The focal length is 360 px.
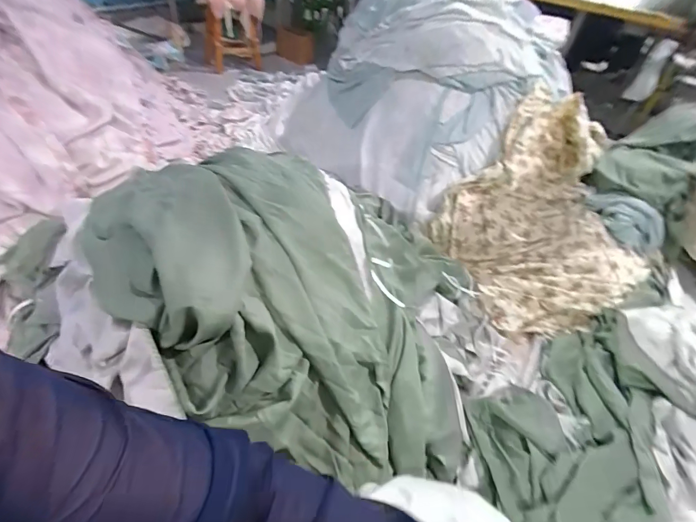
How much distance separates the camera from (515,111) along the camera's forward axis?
148.5 cm

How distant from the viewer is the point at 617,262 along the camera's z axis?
4.416 ft

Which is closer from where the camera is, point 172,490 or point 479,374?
point 172,490

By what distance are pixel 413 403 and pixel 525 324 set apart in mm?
589

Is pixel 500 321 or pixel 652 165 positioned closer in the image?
pixel 500 321

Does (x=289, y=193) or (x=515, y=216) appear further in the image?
(x=515, y=216)

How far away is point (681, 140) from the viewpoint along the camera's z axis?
1.734 metres

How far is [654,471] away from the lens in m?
0.716

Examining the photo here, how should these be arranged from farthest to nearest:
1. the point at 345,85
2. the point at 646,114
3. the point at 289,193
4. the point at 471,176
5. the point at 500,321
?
the point at 646,114 > the point at 345,85 > the point at 471,176 > the point at 500,321 > the point at 289,193

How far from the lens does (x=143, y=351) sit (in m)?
0.519

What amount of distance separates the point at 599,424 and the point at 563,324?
1.332ft

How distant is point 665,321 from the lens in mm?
1220

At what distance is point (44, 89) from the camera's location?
3.535ft

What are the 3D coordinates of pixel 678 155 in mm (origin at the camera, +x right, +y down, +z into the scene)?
(1614, -516, 1760)

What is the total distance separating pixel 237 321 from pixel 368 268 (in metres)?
0.316

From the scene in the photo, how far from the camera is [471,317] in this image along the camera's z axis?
113.1 cm

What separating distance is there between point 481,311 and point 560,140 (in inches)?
33.85

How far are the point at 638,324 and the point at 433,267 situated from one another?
74.7cm

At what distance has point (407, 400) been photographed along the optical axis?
0.797 metres

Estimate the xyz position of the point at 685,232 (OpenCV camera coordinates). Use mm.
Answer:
(1500, -126, 1602)

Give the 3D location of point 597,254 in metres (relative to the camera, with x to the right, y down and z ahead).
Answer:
(0.980, -0.026, 1.420)

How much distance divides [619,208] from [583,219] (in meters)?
0.166

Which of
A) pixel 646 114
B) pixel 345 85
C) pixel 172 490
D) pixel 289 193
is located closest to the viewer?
pixel 172 490
